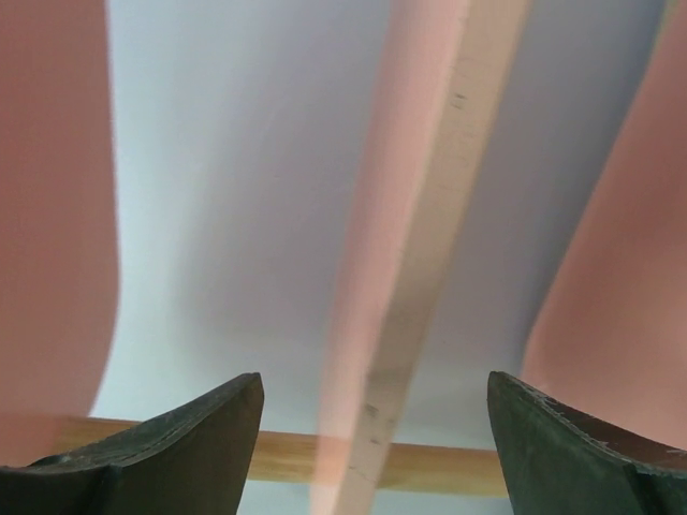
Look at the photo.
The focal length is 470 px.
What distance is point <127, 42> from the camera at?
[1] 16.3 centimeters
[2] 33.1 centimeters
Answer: 2
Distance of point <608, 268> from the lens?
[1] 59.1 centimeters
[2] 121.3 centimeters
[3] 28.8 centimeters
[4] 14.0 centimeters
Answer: 3
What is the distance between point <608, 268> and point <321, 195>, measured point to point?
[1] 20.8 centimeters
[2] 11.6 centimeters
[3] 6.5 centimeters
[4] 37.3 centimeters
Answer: 1
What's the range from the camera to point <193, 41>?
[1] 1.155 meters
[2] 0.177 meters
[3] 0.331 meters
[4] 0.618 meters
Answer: 3
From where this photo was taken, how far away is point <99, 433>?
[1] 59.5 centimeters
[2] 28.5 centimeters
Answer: 2
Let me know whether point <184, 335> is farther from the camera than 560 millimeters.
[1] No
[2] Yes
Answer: 1
